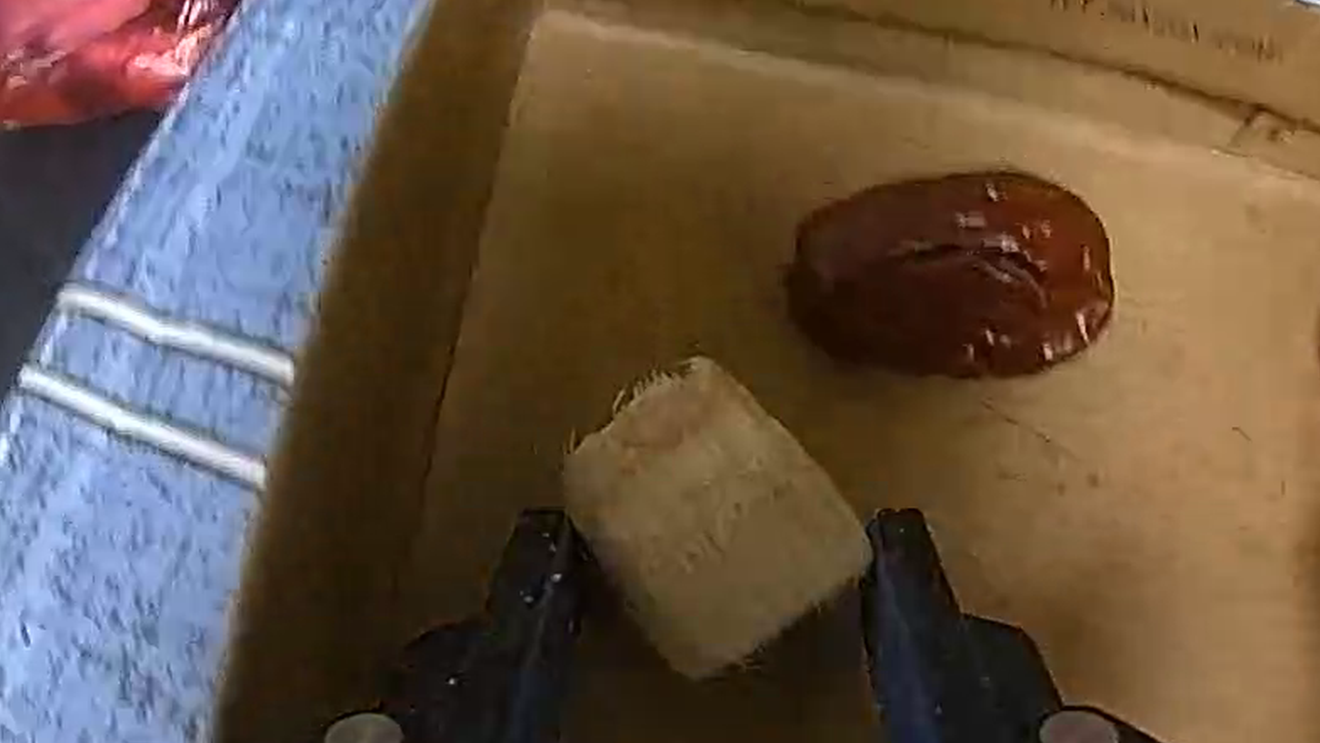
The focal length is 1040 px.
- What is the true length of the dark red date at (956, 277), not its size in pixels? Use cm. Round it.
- Roughly 4 centimetres
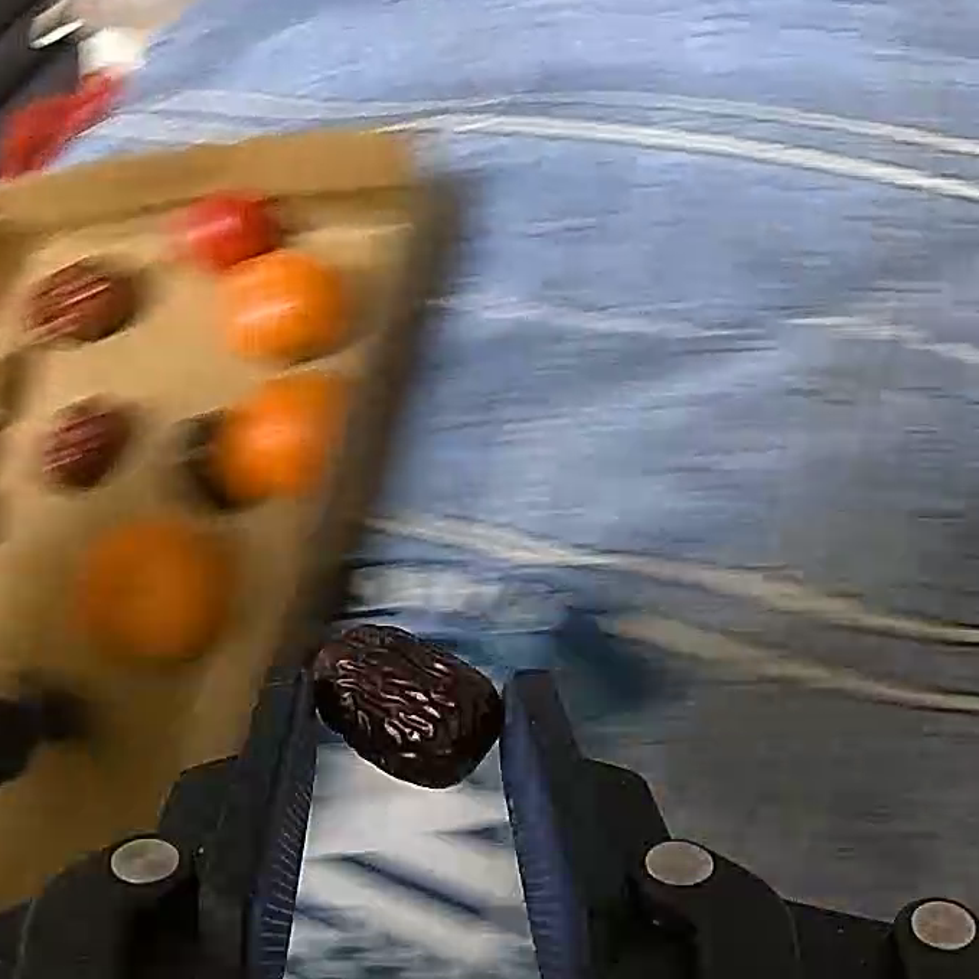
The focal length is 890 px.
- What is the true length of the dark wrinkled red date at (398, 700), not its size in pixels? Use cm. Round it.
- Roughly 3 centimetres
